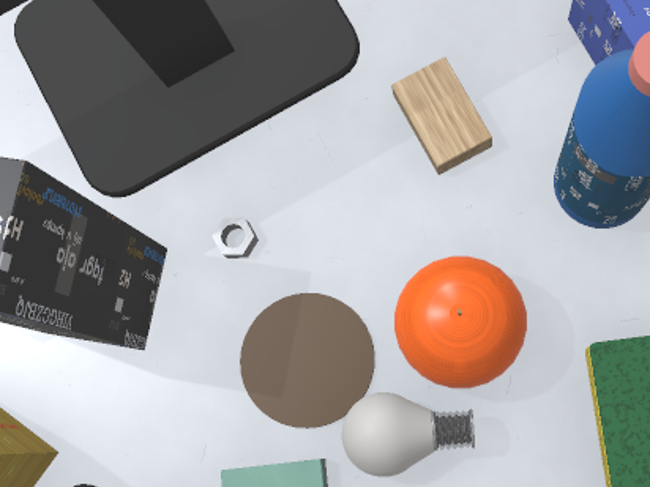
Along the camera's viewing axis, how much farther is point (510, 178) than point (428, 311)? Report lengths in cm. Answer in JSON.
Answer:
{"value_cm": 8.6}
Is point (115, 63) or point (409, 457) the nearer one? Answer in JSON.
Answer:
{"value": "point (409, 457)"}
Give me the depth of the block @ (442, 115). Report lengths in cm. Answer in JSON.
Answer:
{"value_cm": 60.5}
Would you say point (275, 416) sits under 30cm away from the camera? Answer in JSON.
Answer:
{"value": false}
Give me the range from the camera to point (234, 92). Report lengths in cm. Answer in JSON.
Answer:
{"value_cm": 64.5}
